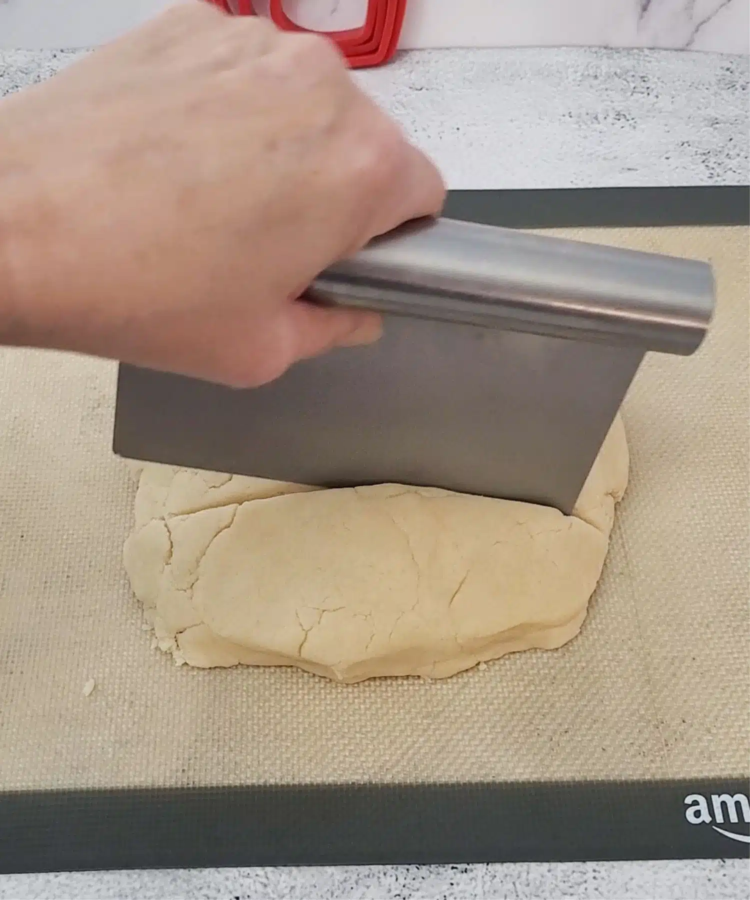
1. Which one is closer up, the metal bench scraper or the bench scraper handle at (528, 283)?
bench scraper handle
2. I'd like to know the distance between the metal bench scraper at (442, 367) and the bench scraper handle at (528, 283). (in centimetres) Roughly is fine.
6
3. What's the distance from my viewpoint to the cookie dough in centimetres? Roughly is fine.
44
4. What length does the cookie dough have in centimetres? Roughly is fine.
16
